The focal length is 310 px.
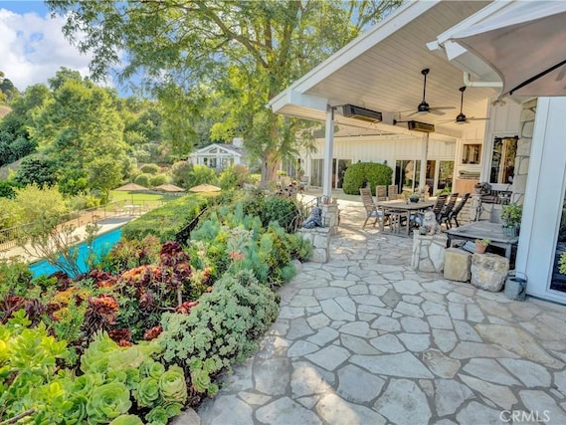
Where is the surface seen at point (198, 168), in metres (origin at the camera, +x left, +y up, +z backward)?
(6.66, 3.46, -24.99)

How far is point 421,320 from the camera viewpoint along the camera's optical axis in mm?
3807

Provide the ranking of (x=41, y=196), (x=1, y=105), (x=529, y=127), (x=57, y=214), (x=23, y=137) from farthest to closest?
(x=1, y=105) → (x=23, y=137) → (x=41, y=196) → (x=529, y=127) → (x=57, y=214)

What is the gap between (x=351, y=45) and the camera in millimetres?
6032

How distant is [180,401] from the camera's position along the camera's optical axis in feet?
7.32

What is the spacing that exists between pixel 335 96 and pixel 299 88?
112 cm

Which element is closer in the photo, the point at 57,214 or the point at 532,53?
the point at 532,53

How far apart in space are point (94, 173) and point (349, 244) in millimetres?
17245

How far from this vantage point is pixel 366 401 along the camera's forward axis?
98.2 inches

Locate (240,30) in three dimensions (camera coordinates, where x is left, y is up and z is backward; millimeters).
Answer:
(1483, 6363, -10999)

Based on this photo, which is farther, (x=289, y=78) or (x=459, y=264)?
(x=289, y=78)

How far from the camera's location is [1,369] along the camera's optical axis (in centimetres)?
184

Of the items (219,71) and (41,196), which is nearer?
(219,71)

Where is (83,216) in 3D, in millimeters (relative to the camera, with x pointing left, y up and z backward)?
(9631, -196, -15418)

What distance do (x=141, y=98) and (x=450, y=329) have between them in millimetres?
10651

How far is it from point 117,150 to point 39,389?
2111 cm

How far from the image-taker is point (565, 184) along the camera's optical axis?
13.4 feet

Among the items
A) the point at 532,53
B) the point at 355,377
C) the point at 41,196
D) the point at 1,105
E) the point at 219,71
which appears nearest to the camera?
the point at 532,53

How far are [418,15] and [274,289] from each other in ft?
16.4

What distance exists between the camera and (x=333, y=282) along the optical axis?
510cm

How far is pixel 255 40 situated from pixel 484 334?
11189 mm

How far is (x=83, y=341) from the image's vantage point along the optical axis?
275 cm

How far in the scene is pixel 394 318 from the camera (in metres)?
3.87
